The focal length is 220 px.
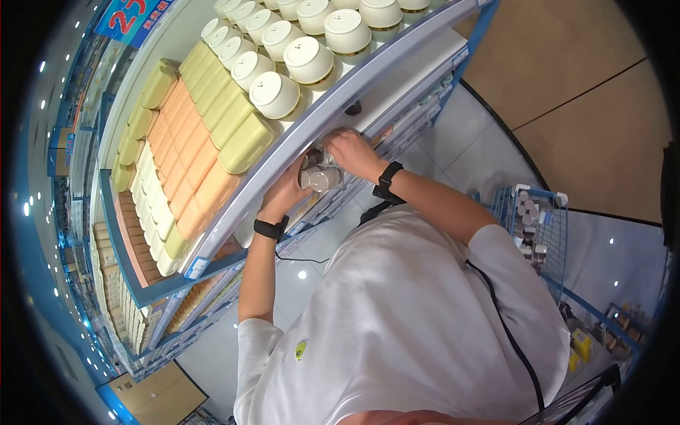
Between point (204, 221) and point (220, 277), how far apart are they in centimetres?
52.3

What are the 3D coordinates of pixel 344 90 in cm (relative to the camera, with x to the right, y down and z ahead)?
(-0.4, -15.7, 28.9)

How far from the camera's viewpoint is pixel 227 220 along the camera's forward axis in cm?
34.9

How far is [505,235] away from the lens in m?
0.28

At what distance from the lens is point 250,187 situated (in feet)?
1.08

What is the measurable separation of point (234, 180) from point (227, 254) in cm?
43.1

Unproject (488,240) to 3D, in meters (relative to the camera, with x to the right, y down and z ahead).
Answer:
(0.225, 0.067, 0.290)

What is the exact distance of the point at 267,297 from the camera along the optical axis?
411 millimetres

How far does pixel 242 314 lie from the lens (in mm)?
381

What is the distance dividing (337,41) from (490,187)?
170.0 cm

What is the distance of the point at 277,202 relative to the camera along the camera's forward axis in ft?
1.48

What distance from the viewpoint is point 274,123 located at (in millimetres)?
299

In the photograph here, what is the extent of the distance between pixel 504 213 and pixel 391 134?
66.5 centimetres

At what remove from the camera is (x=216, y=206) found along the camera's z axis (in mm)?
301

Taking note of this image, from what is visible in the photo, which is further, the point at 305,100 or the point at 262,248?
the point at 262,248

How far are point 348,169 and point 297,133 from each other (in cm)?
17.9

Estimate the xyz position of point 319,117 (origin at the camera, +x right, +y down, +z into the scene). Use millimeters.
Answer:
(-41, -120, 305)

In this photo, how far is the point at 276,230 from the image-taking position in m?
0.45

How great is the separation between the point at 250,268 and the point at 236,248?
11.59 inches
